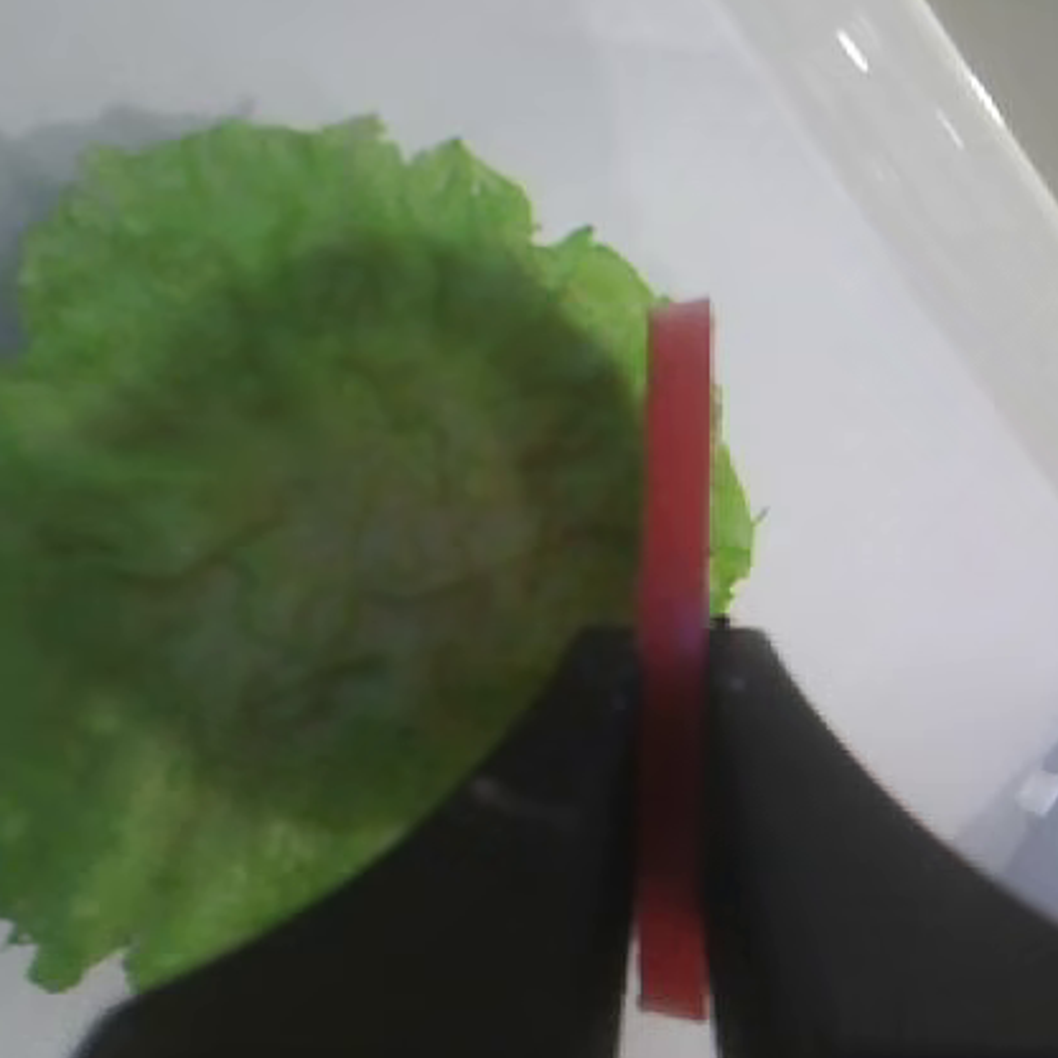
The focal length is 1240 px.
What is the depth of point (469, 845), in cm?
7.8
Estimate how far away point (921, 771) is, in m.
0.249
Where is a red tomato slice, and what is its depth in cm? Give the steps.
Pixel: (675, 662)
Edges: (671, 1015), (675, 303)
Size in pixels = sqrt((675 - 671)^2 + (1015 - 303)^2) = 712 px
Physical size ≈ 6.6 cm
Depth = focal length * physical size / size in pixels = 1240 * 6.6 / 712 = 11.5 cm
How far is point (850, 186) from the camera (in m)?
0.224
